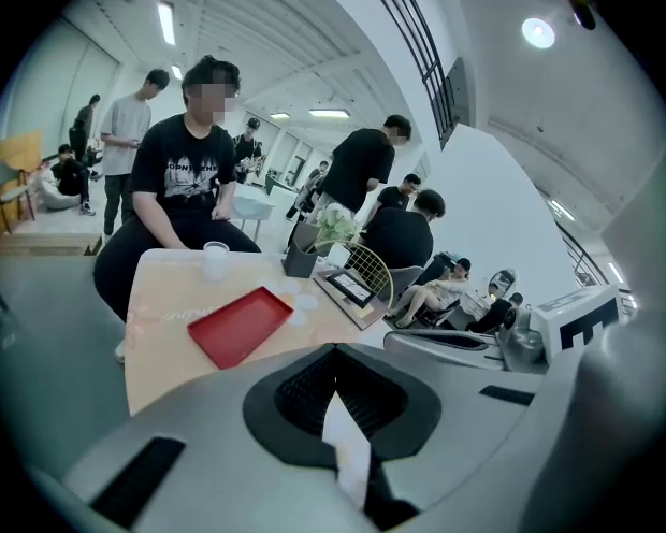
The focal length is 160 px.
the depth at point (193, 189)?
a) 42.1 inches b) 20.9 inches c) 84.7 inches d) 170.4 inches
b)
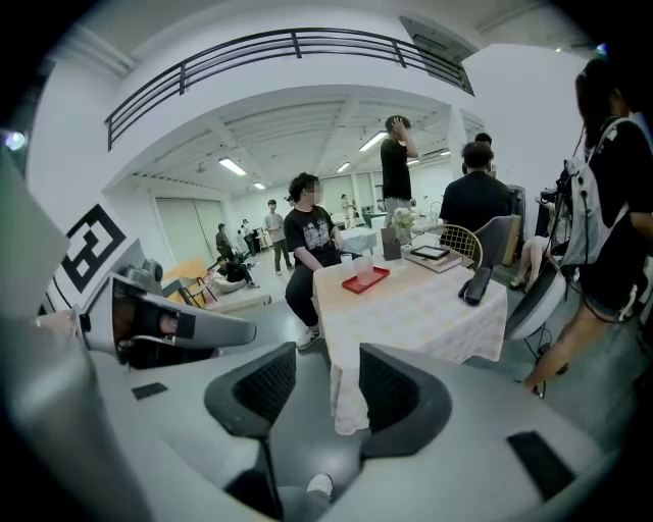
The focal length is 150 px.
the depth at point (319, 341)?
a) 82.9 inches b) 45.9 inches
b)
